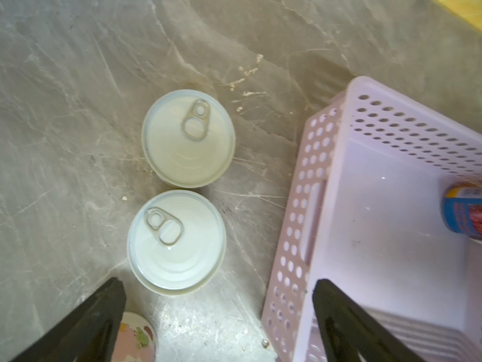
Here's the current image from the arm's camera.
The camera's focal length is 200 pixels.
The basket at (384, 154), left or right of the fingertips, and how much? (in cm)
23.1 centimeters to the right or so.
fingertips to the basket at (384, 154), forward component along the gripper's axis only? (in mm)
That'd be 197 millimeters.
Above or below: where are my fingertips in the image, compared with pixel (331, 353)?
The fingertips appear above pixel (331, 353) in the image.
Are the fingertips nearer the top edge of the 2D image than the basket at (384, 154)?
No.
